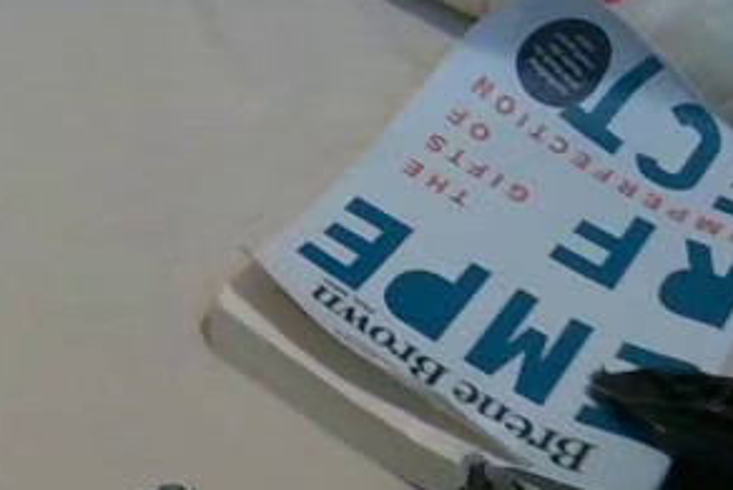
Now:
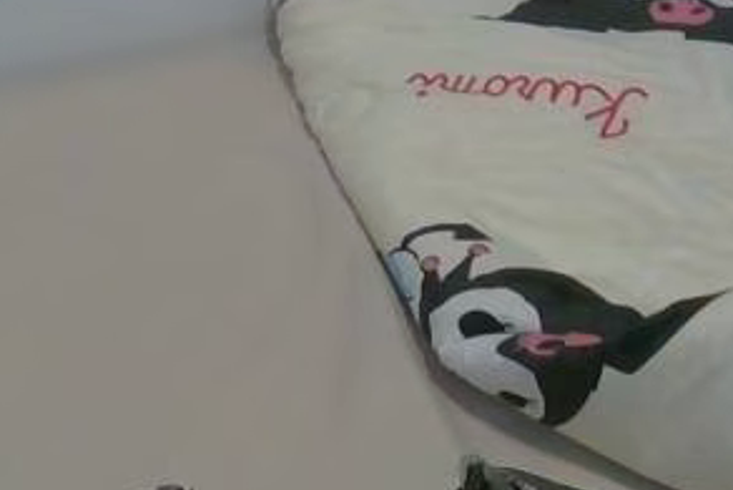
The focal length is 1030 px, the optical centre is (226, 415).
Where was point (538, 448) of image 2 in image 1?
out of view
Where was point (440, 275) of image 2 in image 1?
out of view
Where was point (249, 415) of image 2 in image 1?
out of view
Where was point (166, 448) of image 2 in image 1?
out of view
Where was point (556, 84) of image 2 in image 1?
out of view
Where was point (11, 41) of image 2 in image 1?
out of view
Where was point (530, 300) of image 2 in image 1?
out of view
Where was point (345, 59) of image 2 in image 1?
out of view
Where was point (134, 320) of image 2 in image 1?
out of view
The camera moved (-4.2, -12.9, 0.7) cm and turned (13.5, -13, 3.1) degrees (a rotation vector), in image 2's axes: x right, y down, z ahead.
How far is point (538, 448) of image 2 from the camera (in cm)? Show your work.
Same point in image 1: out of view, so can't triangulate
Depth ≈ 46.8 cm
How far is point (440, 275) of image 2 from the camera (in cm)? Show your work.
Same point in image 1: out of view, so can't triangulate
Depth ≈ 51.5 cm
